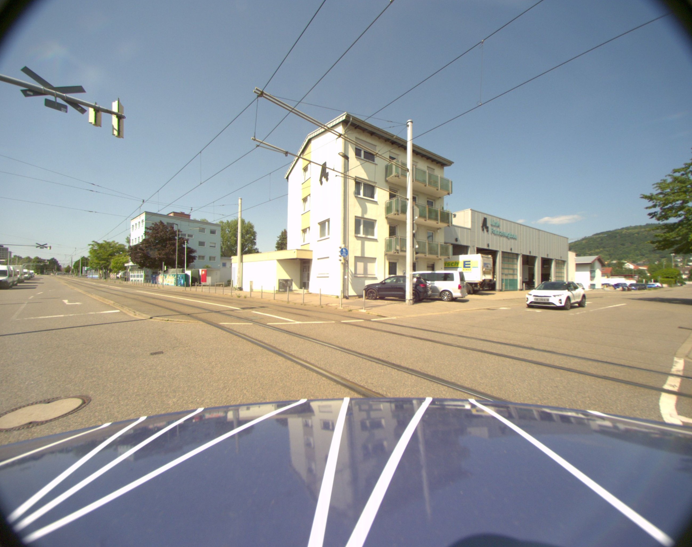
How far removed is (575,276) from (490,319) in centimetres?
4582

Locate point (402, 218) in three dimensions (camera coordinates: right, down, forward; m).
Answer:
(4.21, -4.09, 18.08)

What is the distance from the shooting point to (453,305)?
14.3 m

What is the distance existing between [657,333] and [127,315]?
19.8m

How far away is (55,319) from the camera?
9.61 m

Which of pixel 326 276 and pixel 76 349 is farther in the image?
pixel 326 276

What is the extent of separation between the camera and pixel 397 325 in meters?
8.63

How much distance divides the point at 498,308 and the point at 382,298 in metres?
6.72

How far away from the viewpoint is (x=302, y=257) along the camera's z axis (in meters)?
18.9

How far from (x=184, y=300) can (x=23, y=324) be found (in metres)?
7.08

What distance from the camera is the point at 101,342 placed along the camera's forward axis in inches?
245

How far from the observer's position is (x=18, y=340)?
21.5 ft

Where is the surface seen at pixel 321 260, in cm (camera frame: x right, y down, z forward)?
(-183, -96, 1842)

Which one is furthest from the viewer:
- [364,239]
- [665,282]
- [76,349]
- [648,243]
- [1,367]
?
[665,282]

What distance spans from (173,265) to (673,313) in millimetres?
58481

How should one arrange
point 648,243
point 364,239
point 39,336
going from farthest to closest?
point 648,243 > point 364,239 > point 39,336

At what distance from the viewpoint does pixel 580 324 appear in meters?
9.10

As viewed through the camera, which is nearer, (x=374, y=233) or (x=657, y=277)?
(x=374, y=233)

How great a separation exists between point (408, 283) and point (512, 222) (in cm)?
2504

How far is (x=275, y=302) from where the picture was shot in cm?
1556

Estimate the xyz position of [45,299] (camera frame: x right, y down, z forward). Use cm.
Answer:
(-2157, 185, 1763)

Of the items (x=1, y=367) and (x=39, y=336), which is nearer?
(x=1, y=367)

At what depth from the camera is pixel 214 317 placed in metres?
9.76
